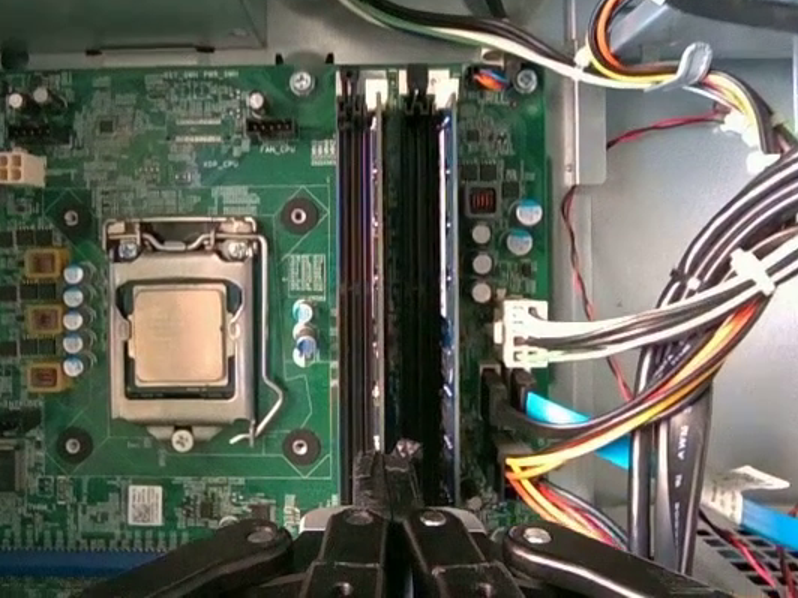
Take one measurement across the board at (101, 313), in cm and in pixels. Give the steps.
Physical span ≈ 16.1 cm
Opposite edges: (98, 70), (104, 554)
Apparent span = √((104 − 98)² + (554 − 70)²) = 484 px
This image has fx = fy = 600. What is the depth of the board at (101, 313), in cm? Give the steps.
Distance = focal length × physical span ÷ apparent span = 600 × 16.1 ÷ 484 = 20.0 cm
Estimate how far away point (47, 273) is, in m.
0.189
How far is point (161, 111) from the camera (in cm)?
19.6
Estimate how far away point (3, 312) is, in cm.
19.6
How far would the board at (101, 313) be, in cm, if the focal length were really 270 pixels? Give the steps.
Distance = focal length × physical span ÷ apparent span = 270 × 16.1 ÷ 484 = 9.0 cm
